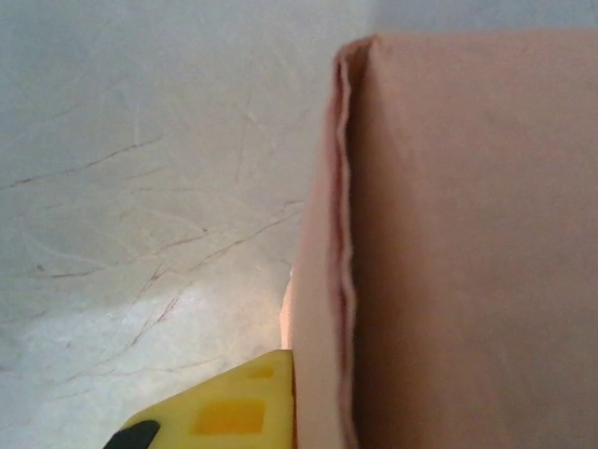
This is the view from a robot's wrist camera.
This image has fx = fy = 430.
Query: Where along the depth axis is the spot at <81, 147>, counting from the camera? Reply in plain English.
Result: Around 8.9 centimetres.
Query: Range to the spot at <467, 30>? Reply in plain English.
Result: It's 12.1 centimetres away.
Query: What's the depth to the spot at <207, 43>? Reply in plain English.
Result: 9.3 centimetres.
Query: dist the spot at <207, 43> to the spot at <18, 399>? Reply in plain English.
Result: Roughly 9.5 centimetres.
